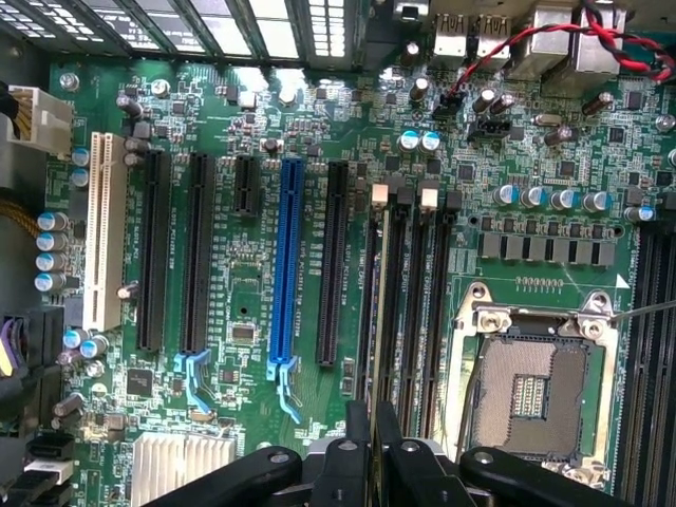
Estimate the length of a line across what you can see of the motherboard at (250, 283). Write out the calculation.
Real size ≈ 27.0 cm
Endpoints: (36, 281), (629, 289)
Size in pixels = √((629 − 36)² + (289 − 281)²) = 593 px
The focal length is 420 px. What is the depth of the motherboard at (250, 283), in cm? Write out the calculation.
Depth = focal length × real size / size in pixels = 420 × 27.0 / 593 = 19.1 cm
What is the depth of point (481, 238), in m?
0.190
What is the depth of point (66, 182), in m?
0.190
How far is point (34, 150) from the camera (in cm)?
18.6
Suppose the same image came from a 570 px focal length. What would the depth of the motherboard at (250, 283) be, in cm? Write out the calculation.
Depth = focal length × real size / size in pixels = 570 × 27.0 / 593 = 26.0 cm
